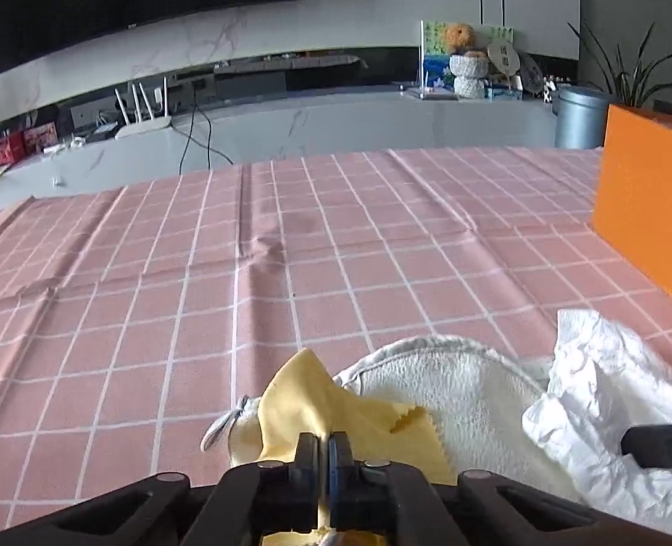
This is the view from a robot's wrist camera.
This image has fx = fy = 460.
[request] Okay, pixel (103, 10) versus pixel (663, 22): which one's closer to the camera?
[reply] Pixel (103, 10)
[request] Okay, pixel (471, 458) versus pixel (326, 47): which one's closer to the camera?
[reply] Pixel (471, 458)
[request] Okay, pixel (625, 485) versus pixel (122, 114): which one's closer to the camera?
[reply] Pixel (625, 485)
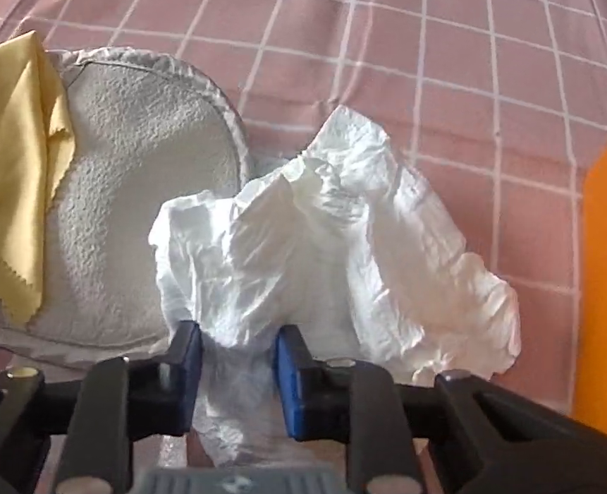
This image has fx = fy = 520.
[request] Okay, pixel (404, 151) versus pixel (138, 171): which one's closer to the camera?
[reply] Pixel (138, 171)
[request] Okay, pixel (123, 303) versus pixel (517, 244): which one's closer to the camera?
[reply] Pixel (123, 303)
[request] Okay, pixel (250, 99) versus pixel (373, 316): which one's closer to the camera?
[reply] Pixel (373, 316)
